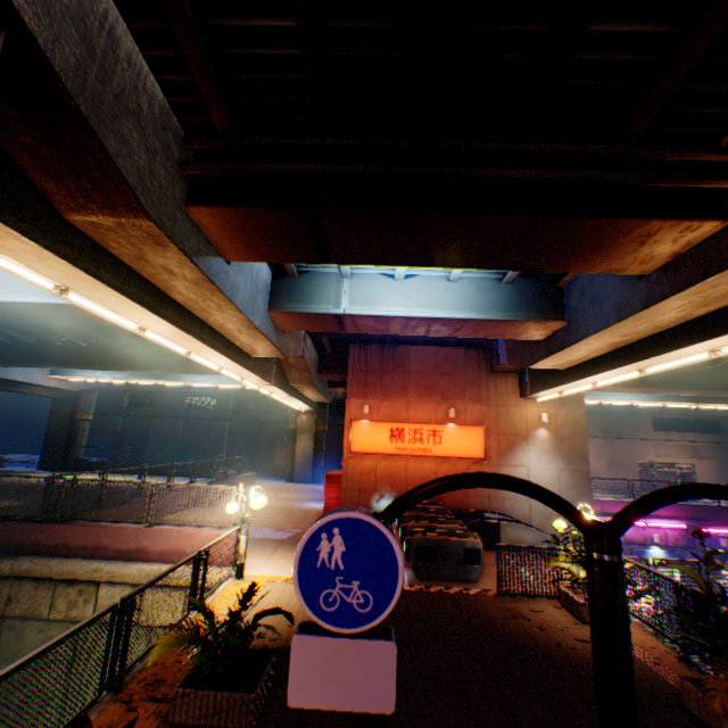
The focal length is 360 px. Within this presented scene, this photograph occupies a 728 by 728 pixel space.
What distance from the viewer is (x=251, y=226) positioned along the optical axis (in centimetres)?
724

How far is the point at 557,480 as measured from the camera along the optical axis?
1792 centimetres

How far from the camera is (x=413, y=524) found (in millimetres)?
11930

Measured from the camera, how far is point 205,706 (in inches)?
178

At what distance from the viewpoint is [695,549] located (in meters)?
20.2

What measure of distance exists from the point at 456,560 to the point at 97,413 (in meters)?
48.5

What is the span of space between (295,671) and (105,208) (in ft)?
21.4

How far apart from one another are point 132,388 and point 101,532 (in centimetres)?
4009

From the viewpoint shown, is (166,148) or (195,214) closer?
(166,148)

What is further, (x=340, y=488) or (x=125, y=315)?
(x=340, y=488)

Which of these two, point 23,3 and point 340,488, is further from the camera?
point 340,488

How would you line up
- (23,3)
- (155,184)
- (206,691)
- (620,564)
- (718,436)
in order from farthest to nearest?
1. (718,436)
2. (155,184)
3. (206,691)
4. (23,3)
5. (620,564)

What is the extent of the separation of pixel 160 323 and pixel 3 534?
7985 millimetres

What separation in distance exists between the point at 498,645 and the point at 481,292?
928cm

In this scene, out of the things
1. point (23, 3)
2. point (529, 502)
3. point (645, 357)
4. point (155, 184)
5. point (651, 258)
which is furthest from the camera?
point (529, 502)

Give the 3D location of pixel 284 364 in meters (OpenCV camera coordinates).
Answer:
(-4.24, 0.03, 19.50)

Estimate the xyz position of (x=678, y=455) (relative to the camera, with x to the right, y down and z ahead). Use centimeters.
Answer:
(3640, 1060, 4212)

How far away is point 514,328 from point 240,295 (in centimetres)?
893

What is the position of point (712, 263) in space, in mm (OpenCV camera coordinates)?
(6323, -1826, 6602)

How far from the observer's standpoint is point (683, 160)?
21.0 ft

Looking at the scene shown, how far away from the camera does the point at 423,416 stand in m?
18.7

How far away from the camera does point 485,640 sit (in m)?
6.91

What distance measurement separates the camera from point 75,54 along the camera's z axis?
418 cm
